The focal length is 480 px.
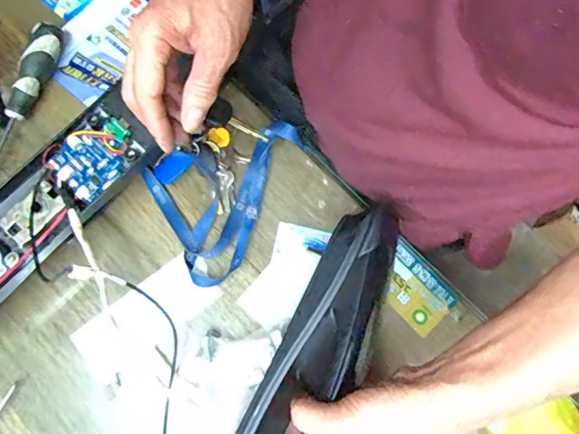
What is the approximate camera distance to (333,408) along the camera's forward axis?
0.342 m

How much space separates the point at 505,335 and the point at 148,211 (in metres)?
0.332

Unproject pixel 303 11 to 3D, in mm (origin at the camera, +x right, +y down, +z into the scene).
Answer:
(11, -167, 378)

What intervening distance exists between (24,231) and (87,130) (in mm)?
105

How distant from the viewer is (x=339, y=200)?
49.6cm

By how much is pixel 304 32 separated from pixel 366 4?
0.117 metres

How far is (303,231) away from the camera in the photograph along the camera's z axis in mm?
487

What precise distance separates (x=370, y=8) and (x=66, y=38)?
0.389 m

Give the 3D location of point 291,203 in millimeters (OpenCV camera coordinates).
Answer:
(2, -15, 495)

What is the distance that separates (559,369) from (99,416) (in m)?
0.371

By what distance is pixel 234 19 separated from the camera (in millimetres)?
308

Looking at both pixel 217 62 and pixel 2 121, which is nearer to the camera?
pixel 217 62

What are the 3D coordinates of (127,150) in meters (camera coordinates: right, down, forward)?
(-0.149, -0.061, 0.431)

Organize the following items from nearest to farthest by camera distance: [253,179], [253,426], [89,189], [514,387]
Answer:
[514,387] < [253,426] < [89,189] < [253,179]

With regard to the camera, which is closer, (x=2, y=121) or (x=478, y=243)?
(x=478, y=243)

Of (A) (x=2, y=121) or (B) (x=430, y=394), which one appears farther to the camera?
(A) (x=2, y=121)

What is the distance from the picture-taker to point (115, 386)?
44.4 cm

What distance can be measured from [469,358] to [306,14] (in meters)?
0.278

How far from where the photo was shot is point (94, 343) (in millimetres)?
450

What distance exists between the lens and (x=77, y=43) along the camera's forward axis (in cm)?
51.9

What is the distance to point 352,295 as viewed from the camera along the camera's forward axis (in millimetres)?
389

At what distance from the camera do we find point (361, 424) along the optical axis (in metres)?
0.329

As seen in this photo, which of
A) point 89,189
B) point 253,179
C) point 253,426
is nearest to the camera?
point 253,426
